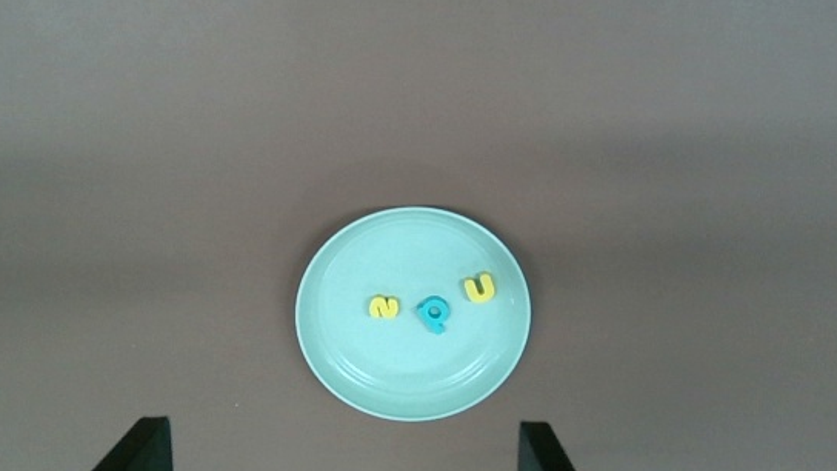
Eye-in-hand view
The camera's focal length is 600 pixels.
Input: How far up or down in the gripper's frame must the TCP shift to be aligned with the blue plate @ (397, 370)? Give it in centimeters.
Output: down by 12.1 cm
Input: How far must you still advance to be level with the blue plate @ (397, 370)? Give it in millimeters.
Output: 364 mm
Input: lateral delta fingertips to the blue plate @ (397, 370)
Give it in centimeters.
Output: right by 2.1 cm
